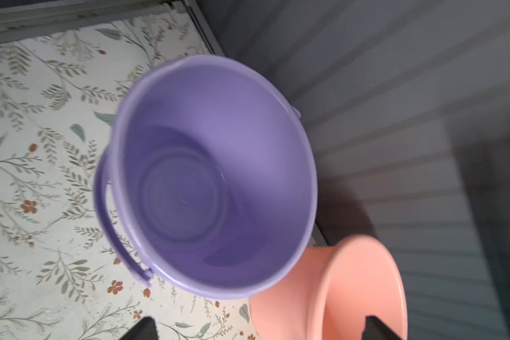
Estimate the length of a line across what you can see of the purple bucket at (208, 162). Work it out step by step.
Real size ≈ 19.4 cm
Edge pixels: (187, 290), (230, 59)
Size in pixels = √((230 − 187)² + (290 − 59)²) = 235 px
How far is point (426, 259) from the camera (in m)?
0.41
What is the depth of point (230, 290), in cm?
18.9
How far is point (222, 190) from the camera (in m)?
0.39
